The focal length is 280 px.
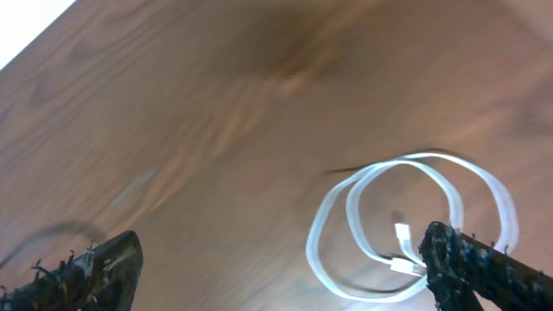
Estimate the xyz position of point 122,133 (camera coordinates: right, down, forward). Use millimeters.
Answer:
(-217, -29, 398)

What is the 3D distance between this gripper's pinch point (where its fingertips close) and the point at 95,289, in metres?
0.052

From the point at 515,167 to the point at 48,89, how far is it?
0.639m

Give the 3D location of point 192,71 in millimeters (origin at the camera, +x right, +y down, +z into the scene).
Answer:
(-114, -116, 392)

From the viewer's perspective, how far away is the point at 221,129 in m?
0.373

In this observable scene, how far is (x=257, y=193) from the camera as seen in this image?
1.161ft

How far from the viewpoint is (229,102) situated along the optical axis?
376 mm

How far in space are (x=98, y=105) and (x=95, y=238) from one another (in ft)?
0.626

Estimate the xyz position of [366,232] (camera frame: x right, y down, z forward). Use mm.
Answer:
(108, 92, 326)

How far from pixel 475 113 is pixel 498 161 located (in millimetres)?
60

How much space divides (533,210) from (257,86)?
0.346 meters

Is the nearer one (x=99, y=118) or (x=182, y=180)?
(x=182, y=180)

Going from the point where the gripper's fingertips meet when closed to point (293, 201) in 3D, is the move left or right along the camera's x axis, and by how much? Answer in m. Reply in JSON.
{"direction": "right", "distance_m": 0.024}

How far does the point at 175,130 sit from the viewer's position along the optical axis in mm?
384

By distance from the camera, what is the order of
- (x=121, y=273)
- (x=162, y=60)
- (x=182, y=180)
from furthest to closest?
(x=162, y=60) → (x=182, y=180) → (x=121, y=273)

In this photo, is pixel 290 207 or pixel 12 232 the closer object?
pixel 290 207

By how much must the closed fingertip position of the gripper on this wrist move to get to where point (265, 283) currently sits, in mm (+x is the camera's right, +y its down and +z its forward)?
(-10, 122, 244)

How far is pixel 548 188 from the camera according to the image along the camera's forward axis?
0.300m

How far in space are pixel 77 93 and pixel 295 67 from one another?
33.0cm

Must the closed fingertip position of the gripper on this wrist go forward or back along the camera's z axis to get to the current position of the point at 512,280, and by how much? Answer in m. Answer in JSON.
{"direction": "back", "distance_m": 0.034}

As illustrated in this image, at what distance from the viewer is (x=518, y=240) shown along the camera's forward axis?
299 mm

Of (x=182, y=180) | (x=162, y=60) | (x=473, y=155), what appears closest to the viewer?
(x=473, y=155)

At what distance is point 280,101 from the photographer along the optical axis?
36.4 centimetres

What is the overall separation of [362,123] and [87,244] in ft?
1.323

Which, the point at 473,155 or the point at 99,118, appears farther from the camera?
the point at 99,118

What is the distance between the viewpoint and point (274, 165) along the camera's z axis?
355 mm

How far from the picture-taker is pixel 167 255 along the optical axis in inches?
14.33
